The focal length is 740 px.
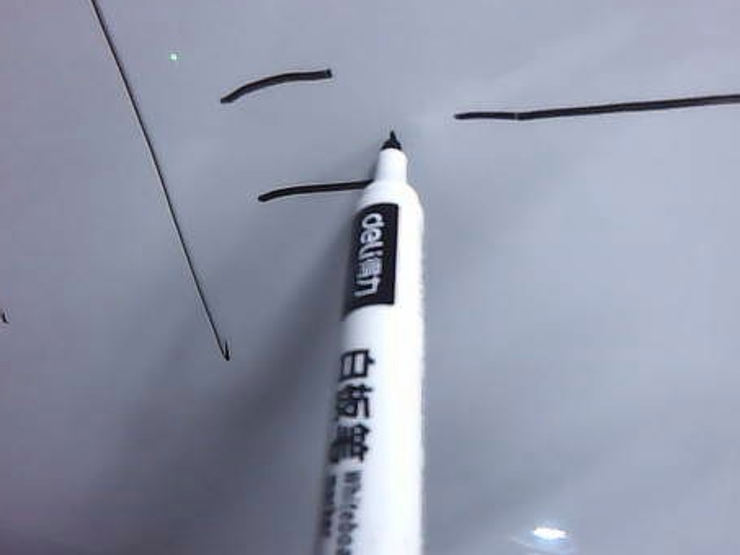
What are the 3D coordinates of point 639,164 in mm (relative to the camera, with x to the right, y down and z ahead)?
(58, -25, 157)

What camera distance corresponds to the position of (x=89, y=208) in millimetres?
234

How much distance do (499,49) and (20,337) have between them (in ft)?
0.737

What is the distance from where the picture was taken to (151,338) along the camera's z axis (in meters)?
0.265

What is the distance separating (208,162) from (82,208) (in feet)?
0.179

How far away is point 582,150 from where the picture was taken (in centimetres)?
16.0

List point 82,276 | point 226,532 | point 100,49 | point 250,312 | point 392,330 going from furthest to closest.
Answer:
point 226,532 → point 82,276 → point 250,312 → point 100,49 → point 392,330

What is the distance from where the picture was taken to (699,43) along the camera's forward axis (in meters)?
0.138

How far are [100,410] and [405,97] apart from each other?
0.204 meters

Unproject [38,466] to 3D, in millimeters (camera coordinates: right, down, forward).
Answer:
(-154, 89, 364)

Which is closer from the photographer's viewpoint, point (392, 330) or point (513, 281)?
point (392, 330)

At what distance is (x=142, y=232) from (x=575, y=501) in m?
0.159

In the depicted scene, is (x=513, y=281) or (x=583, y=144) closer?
(x=583, y=144)

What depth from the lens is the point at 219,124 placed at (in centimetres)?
19.5

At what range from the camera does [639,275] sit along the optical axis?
0.570ft

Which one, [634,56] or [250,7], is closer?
[634,56]

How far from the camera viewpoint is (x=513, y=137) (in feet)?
0.541

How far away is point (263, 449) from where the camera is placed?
28.2 cm

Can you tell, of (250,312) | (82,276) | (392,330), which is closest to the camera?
(392,330)

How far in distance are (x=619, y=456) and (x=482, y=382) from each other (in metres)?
0.046

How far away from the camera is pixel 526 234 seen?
17.9 centimetres

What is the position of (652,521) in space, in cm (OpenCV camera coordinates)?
(8.8, 7.7, 22.5)

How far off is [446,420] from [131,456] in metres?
0.157
